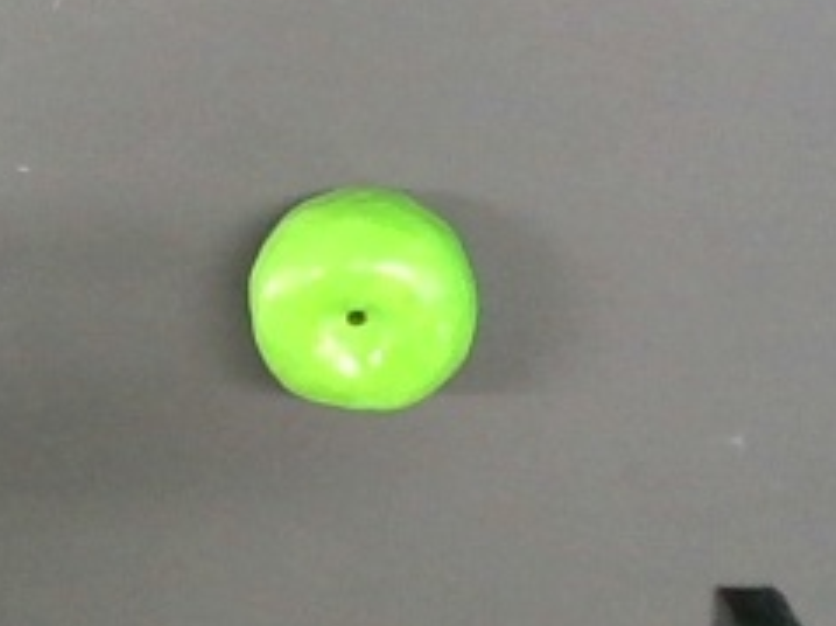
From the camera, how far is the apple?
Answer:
17.6 inches
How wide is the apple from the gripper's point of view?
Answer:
3.0 inches
